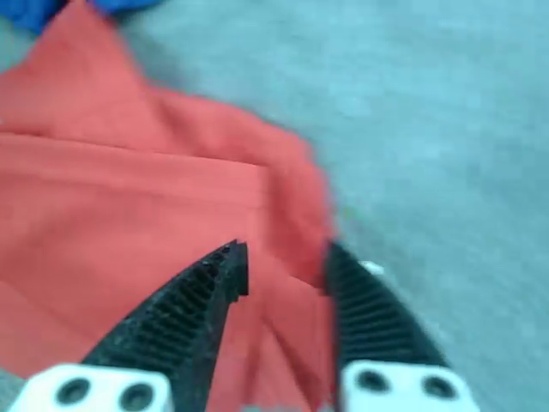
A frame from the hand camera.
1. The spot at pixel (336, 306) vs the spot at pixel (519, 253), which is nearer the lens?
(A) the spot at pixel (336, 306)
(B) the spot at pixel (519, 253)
(A)
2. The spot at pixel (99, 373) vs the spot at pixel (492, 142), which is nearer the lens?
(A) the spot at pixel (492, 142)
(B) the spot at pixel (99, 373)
(B)
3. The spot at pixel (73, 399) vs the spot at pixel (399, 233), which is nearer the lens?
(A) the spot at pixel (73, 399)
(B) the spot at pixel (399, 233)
(A)
